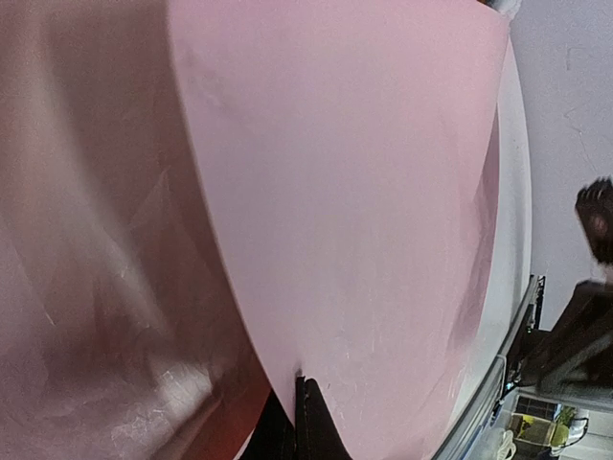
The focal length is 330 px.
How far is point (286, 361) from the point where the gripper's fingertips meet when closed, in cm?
2.4

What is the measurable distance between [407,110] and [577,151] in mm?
553

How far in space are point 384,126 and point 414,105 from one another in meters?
0.040

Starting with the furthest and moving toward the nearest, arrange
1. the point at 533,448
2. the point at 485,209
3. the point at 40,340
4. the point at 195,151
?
the point at 533,448 > the point at 485,209 > the point at 195,151 > the point at 40,340

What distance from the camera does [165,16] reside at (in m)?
0.079

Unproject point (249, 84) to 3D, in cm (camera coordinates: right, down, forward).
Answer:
(-1.6, -4.7, 10.3)

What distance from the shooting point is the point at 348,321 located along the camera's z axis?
0.141 m

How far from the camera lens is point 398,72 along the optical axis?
0.545 ft

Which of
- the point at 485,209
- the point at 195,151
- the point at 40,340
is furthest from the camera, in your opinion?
the point at 485,209

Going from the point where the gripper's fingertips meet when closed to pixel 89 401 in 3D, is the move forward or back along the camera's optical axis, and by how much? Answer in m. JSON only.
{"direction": "back", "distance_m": 0.025}

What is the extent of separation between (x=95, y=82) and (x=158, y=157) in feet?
0.092

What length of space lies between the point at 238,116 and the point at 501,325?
18.25 inches

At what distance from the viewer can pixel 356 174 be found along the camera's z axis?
0.141 meters

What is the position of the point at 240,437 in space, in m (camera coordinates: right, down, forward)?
(-0.022, 0.081, 0.105)

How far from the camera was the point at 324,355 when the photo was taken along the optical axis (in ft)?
0.431

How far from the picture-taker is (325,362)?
0.132 metres

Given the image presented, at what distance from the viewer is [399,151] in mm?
167

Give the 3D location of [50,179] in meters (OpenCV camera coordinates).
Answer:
(-0.061, -0.011, 0.063)

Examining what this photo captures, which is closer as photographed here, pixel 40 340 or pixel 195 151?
pixel 40 340

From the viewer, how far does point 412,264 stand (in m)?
0.178

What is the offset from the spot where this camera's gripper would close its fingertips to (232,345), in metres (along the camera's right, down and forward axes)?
(-0.022, -0.012, 0.007)

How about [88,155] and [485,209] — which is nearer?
[88,155]

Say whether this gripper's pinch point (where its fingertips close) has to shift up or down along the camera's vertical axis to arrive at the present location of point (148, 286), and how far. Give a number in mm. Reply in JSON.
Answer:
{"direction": "up", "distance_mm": 35}

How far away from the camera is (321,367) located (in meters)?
0.131

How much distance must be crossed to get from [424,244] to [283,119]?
12.2 centimetres

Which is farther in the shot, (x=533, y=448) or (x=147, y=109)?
(x=533, y=448)

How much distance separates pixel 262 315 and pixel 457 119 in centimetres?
21.6
